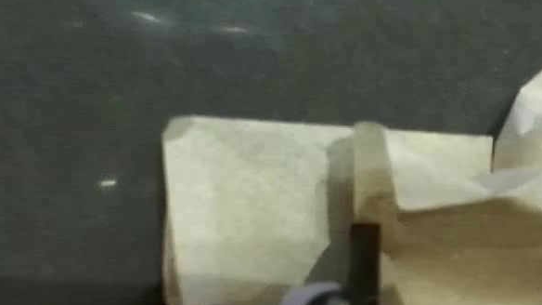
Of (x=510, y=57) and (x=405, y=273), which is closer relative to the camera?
(x=405, y=273)

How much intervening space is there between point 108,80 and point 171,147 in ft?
0.063

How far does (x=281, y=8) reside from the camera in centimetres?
16.2

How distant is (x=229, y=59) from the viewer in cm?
16.2

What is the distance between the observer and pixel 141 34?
158 millimetres

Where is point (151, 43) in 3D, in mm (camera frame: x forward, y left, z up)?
(158, 25, 24)

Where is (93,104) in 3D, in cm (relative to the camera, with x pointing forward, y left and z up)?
(15.7, 3.7, 1.0)

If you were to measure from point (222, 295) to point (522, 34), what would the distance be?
102 mm

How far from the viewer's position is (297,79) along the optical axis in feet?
0.541

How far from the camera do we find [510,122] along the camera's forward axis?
171mm

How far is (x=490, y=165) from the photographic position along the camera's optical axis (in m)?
0.172

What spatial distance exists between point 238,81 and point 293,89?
0.043ft

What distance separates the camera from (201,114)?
0.531 ft

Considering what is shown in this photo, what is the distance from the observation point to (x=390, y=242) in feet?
0.491

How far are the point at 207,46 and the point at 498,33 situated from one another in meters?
0.075

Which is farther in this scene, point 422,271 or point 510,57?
point 510,57

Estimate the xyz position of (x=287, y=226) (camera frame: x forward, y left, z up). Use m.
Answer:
(0.163, -0.004, -0.018)

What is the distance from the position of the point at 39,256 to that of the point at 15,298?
0.034 ft

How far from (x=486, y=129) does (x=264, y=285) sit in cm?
7.1

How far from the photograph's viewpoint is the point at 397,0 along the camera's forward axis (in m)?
0.167
